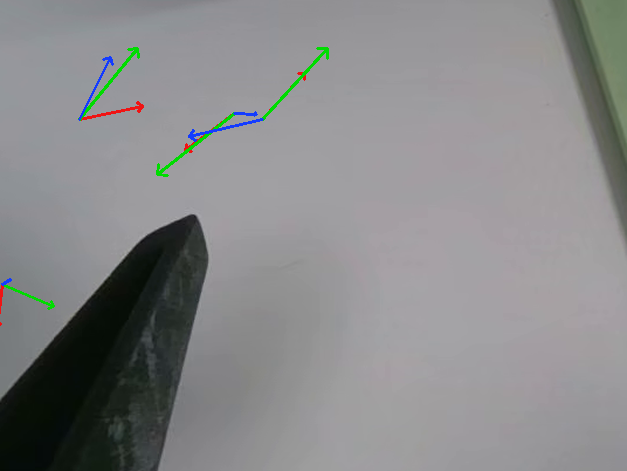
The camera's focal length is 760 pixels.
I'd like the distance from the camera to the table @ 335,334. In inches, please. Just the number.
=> 12.2
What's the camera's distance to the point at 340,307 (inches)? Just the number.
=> 12.3
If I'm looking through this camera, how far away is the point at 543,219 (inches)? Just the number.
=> 12.2
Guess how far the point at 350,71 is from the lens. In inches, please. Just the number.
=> 13.4
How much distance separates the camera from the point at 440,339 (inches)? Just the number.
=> 11.9
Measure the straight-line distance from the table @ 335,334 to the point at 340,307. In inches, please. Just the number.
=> 0.4
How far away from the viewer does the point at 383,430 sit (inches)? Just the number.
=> 11.7
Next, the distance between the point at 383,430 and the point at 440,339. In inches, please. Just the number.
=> 1.7
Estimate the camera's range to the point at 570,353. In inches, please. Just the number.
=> 11.5
